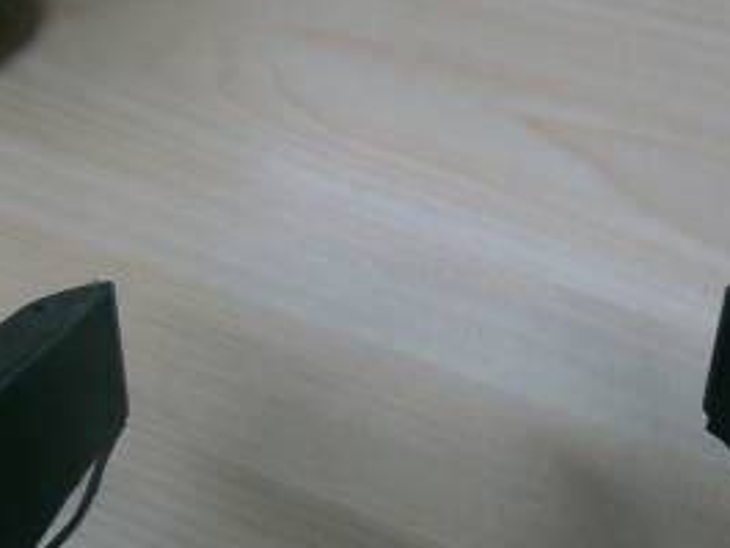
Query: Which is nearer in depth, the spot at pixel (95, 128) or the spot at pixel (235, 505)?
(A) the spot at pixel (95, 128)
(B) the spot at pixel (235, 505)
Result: (B)
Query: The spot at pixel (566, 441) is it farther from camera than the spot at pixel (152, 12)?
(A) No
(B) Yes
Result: (A)
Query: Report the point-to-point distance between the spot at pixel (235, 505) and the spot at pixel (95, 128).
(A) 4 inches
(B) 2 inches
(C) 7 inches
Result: (A)
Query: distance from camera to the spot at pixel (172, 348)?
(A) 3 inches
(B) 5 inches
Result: (B)
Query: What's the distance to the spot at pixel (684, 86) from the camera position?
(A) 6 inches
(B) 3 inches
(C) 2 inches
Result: (A)
